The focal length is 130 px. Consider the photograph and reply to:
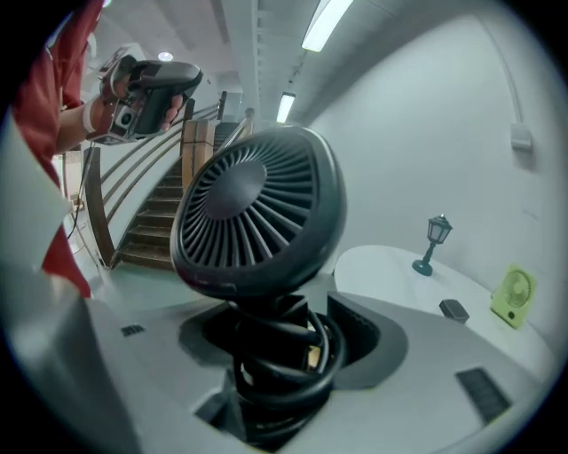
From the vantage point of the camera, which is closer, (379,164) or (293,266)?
(293,266)

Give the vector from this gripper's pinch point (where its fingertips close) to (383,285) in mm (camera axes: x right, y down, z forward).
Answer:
(250, 97, 166)

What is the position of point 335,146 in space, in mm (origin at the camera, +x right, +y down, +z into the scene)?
(643, -1037, 1545)

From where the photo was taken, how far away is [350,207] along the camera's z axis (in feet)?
4.042

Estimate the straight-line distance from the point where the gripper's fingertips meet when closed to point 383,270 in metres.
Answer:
0.384

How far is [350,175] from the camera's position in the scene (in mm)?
1245

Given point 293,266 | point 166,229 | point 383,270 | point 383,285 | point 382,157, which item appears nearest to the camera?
point 293,266

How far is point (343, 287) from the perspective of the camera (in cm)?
26.7

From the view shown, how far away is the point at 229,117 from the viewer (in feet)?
12.338

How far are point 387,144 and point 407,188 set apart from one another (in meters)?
0.396

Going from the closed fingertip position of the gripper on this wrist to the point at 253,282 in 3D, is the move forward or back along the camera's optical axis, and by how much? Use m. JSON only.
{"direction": "back", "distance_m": 0.047}

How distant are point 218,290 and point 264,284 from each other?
2.7 centimetres

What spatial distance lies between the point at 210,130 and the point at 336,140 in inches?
57.68

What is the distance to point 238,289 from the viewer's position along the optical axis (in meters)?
0.060

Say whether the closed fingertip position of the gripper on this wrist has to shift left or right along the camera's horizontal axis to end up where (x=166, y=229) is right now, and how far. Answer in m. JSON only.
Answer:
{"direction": "left", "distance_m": 1.622}

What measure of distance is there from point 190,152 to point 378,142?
137.9 centimetres

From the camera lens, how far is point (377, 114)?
790 mm

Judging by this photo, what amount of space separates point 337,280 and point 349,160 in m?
1.368

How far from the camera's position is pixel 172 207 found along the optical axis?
160.1cm

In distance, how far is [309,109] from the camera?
2.524 m

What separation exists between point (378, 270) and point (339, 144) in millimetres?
1623

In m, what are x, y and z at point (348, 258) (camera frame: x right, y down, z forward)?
(0.195, 0.102, 0.390)

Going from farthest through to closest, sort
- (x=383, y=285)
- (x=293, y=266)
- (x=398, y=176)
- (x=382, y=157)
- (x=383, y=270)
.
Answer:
(x=382, y=157) → (x=398, y=176) → (x=383, y=270) → (x=383, y=285) → (x=293, y=266)

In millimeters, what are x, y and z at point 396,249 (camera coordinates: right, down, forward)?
(476, 103, 477)

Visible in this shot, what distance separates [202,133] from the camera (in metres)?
0.673

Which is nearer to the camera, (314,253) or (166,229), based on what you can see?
(314,253)

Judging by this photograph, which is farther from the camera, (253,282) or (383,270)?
(383,270)
